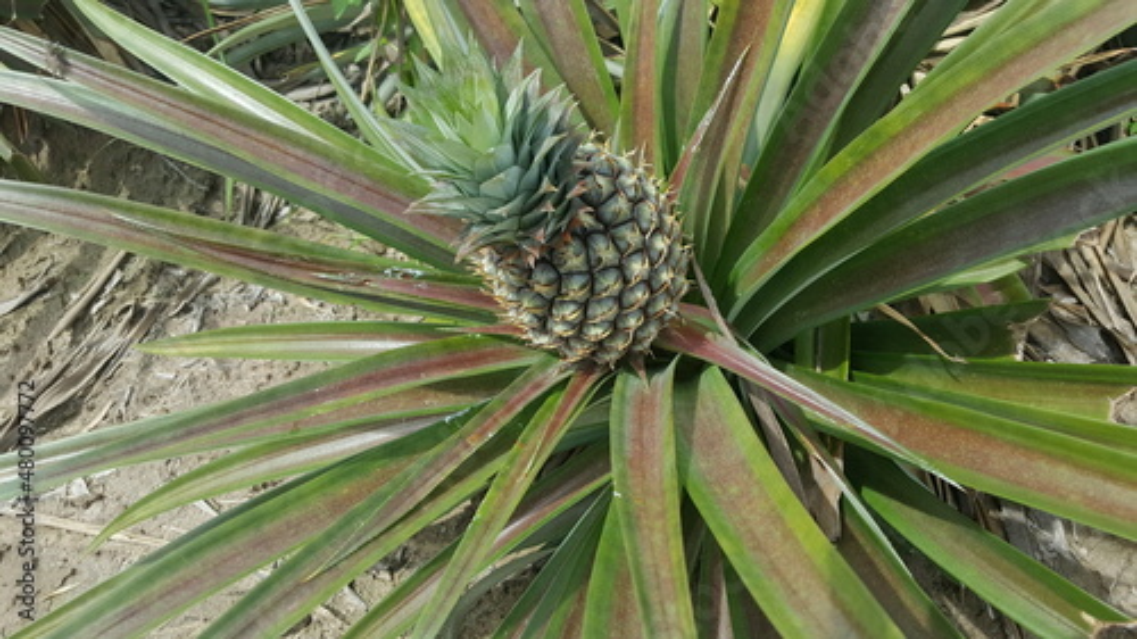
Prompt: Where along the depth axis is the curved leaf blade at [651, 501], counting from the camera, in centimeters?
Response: Approx. 69.5 cm.

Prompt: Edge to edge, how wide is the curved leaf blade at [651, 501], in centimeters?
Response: Approx. 3.6 cm.

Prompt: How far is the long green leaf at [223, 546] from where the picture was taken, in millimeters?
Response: Approx. 788 mm.

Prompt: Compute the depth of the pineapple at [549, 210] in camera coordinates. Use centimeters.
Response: Approx. 70.1 cm.

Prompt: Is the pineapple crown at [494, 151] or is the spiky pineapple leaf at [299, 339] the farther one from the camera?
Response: The spiky pineapple leaf.

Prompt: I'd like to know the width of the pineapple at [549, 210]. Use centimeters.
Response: Approx. 11.2 cm.

